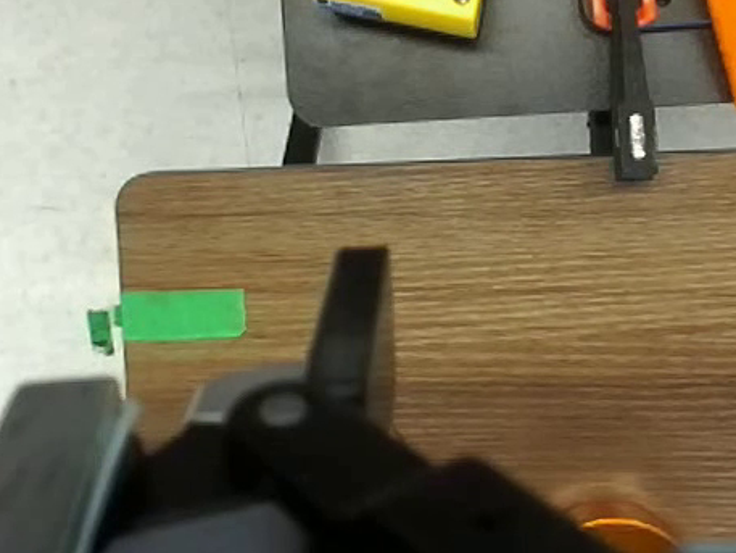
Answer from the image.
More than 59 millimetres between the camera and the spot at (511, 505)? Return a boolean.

True

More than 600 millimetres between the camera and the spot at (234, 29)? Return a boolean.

True

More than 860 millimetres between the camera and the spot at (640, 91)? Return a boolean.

False

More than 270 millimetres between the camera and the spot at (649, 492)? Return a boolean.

True

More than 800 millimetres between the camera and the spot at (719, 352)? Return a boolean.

False

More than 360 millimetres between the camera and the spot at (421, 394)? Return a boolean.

True

